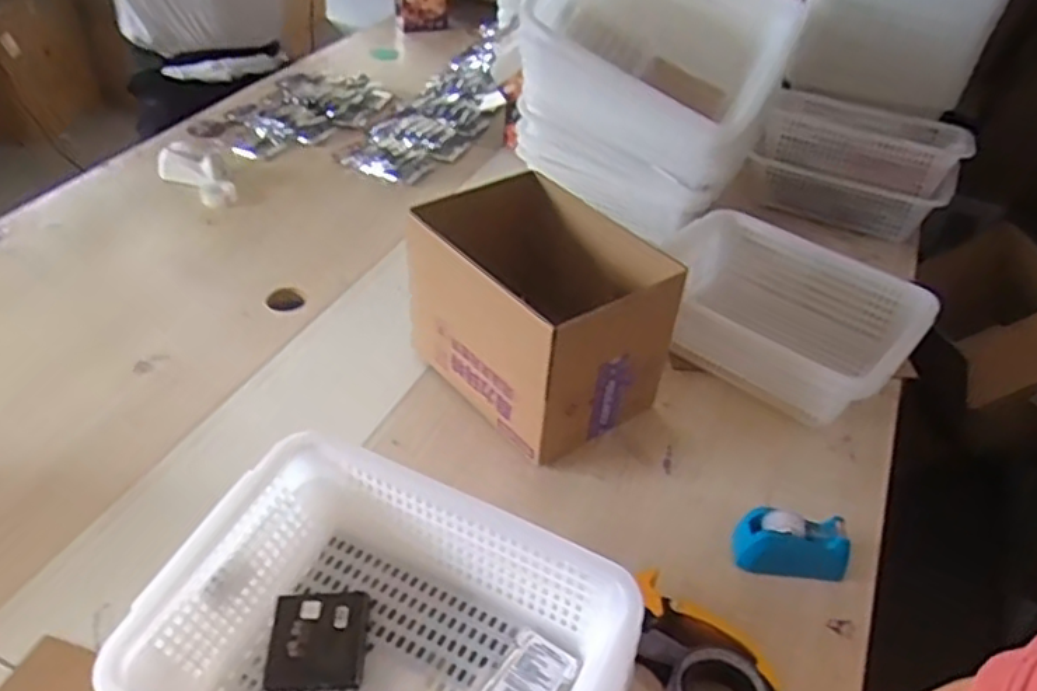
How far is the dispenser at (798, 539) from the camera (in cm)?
86.1
